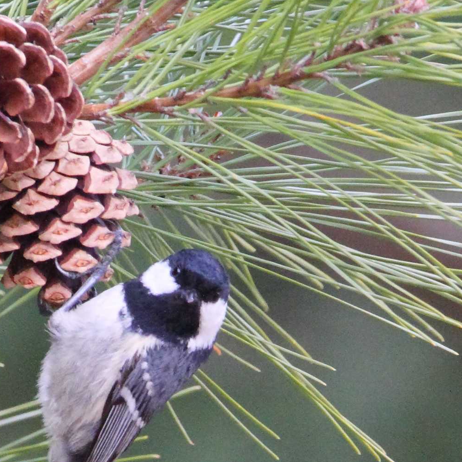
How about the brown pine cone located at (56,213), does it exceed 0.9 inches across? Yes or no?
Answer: Yes
